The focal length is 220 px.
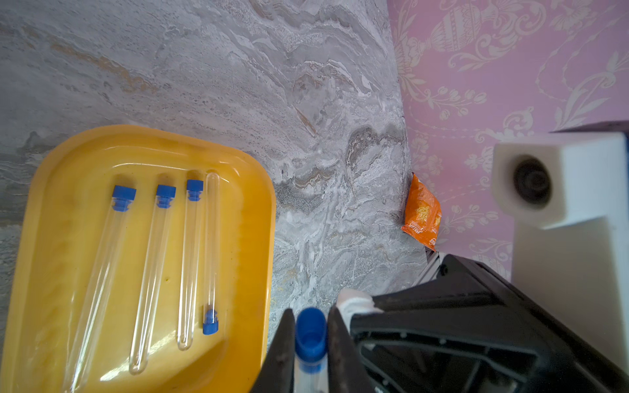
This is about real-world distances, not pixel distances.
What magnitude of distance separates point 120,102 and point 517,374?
315 millimetres

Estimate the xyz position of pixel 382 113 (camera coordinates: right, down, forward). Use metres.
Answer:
(0.152, -0.161, 0.477)

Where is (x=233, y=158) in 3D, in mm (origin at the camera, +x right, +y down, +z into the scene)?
(-74, -31, 209)

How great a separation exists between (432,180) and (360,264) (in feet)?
1.142

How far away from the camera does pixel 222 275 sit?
10.00 inches

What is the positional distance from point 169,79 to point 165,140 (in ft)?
0.321

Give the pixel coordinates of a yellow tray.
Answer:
(44,190)

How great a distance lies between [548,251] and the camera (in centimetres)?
9.8

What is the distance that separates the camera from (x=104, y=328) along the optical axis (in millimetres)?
188

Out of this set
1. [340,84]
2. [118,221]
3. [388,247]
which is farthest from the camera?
[388,247]

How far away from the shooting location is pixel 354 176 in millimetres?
416

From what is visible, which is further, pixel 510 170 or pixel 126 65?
pixel 126 65

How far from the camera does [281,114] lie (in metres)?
0.315

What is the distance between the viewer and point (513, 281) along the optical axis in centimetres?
12.4

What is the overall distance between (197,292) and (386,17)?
618mm

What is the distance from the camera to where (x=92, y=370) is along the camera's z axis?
0.182m

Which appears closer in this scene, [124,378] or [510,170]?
[510,170]

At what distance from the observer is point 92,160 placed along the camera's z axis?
0.171 m
